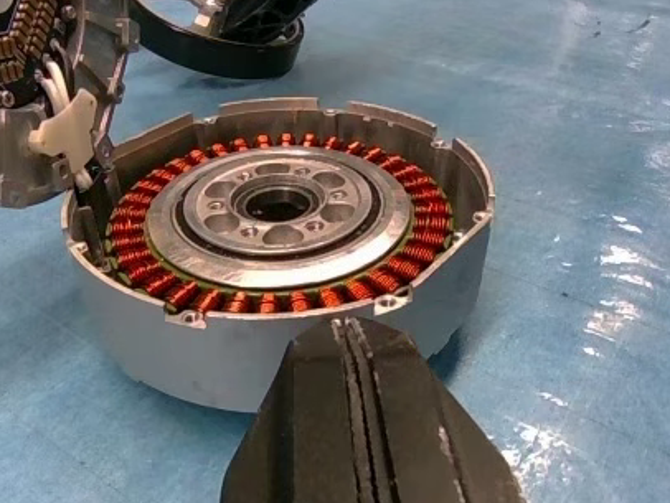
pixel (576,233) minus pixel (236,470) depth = 126 millimeters
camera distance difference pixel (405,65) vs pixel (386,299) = 188 millimeters
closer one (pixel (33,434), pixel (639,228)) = Pixel (33,434)
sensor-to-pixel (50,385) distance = 140 millimeters
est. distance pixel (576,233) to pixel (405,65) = 140 millimeters
